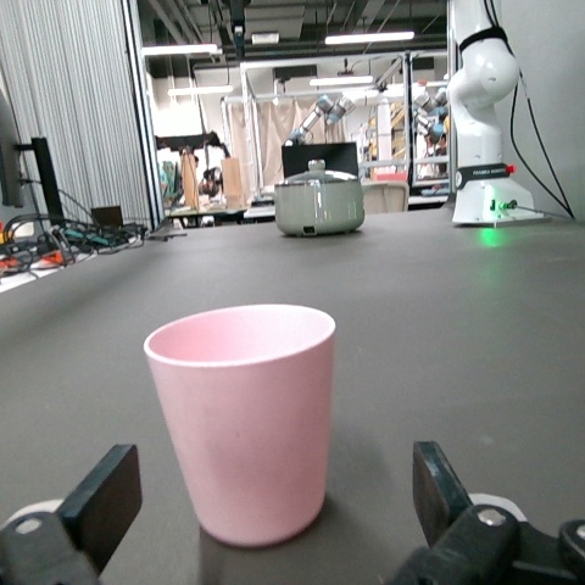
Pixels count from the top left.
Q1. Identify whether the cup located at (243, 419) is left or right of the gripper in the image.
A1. Left.

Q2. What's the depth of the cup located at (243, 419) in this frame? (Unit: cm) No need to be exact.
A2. ~16 centimeters.

